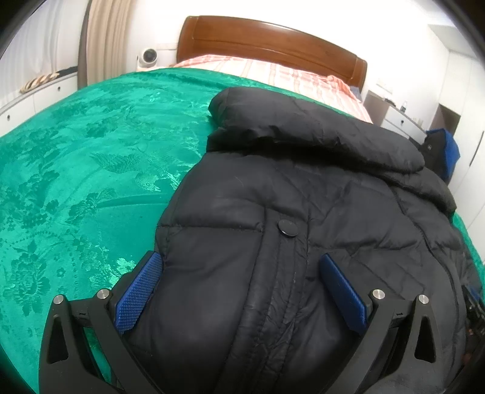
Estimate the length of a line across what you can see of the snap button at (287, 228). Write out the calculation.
Real size ≈ 1.4 cm
Endpoints: (277, 222), (297, 234)
Size in pixels = sqrt((297 - 277)^2 + (234 - 222)^2) = 23 px
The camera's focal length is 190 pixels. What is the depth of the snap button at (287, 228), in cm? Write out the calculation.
Distance from the camera = focal length * real size / size in pixels = 190 * 1.4 / 23 = 11.6 cm
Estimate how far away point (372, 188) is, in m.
0.18
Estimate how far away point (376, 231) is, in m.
0.12
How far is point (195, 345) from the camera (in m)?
0.06
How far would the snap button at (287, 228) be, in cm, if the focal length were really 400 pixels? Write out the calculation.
Distance from the camera = focal length * real size / size in pixels = 400 * 1.4 / 23 = 24.3 cm
